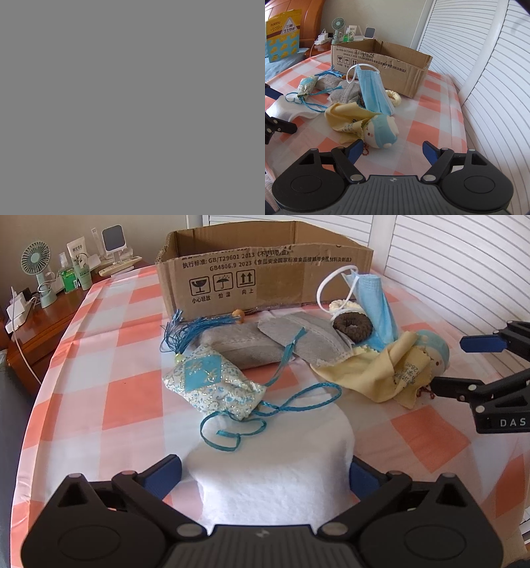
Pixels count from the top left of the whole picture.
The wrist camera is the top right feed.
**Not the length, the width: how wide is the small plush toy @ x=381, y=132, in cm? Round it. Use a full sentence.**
The small plush toy @ x=381, y=132 is roughly 5 cm across.

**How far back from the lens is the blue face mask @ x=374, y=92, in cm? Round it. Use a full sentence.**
The blue face mask @ x=374, y=92 is at a depth of 19 cm.

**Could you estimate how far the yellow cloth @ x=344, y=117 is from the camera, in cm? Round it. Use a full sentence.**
In this image, the depth of the yellow cloth @ x=344, y=117 is roughly 17 cm.

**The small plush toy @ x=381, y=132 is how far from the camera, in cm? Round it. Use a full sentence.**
In camera coordinates, the small plush toy @ x=381, y=132 has a depth of 15 cm.

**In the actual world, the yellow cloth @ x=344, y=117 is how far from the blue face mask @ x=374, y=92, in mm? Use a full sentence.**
From the yellow cloth @ x=344, y=117 to the blue face mask @ x=374, y=92 it is 59 mm.

